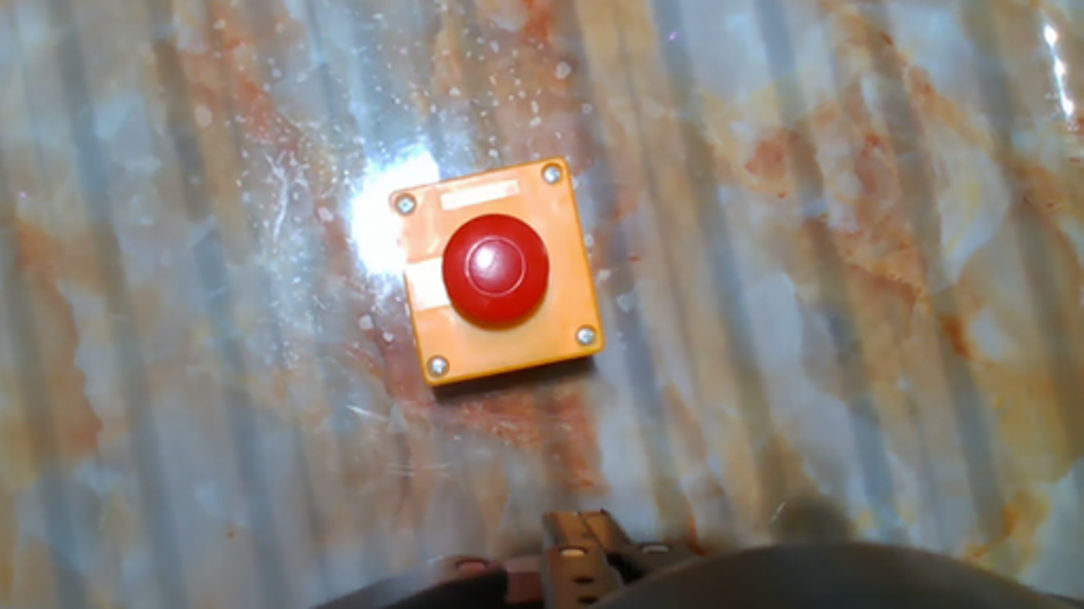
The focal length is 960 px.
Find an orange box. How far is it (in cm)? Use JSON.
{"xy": [469, 351], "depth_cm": 37.2}
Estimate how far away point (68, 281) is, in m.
0.442
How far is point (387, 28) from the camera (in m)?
0.442
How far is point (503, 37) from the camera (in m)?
0.440
